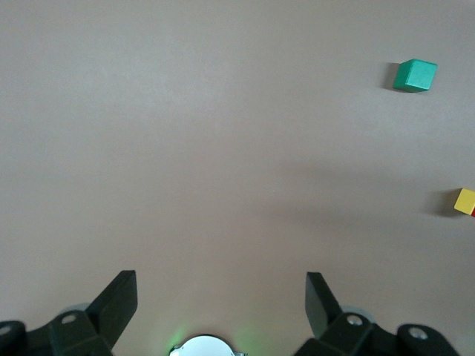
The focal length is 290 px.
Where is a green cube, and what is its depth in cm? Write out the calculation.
Position in the image: (416, 73)
Edge pixels: (411, 91), (419, 60)
Size in pixels = √((419 - 411)² + (91 - 60)²) = 32 px
Physical size ≈ 5.9 cm
Distance from the camera = focal length · physical size / size in pixels = 290 · 5.9 / 32 = 53.5 cm
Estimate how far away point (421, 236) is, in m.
0.66
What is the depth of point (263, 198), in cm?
65.5
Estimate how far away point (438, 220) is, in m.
0.65
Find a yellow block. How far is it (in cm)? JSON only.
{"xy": [464, 198], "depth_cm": 63.0}
